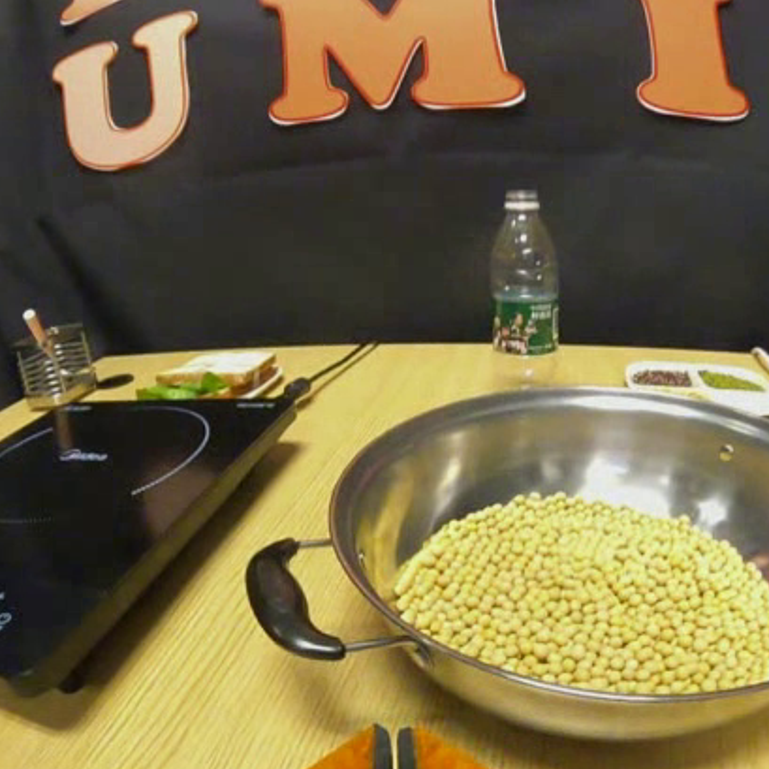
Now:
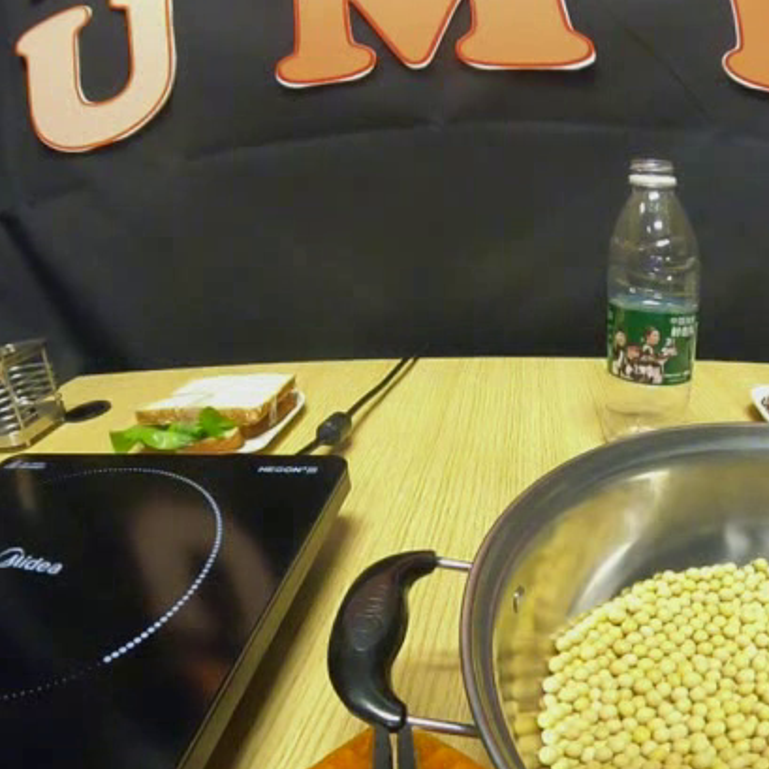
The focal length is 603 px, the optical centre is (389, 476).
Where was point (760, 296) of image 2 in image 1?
[666, 293]
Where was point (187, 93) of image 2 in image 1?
[197, 124]
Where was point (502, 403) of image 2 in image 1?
[428, 375]
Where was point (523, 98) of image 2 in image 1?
[466, 131]
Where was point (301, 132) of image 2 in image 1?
[290, 161]
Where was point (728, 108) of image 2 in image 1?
[640, 131]
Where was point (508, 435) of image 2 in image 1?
[427, 397]
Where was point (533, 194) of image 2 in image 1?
[473, 212]
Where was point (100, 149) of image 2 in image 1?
[126, 169]
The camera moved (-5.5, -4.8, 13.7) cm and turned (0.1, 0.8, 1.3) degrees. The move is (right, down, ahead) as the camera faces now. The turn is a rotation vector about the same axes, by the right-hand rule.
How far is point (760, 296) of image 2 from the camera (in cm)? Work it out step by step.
In image 1: (666, 293)
Lens distortion: too large to triangulate
Depth ≈ 49.9 cm
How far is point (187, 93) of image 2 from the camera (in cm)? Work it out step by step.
In image 1: (197, 124)
Lens distortion: too large to triangulate
Depth ≈ 51.0 cm
